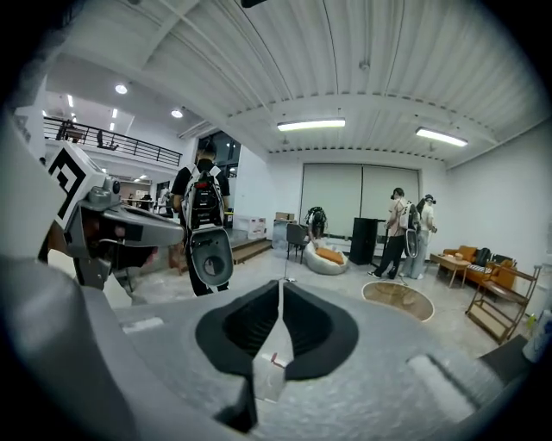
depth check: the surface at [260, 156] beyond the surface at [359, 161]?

Yep.

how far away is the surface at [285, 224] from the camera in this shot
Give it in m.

Roughly 3.42 m.

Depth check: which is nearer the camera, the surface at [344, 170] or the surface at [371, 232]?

The surface at [371, 232].

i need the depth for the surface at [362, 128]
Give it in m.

Roughly 2.19 m.

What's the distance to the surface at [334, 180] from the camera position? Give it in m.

Roughly 3.63 m.

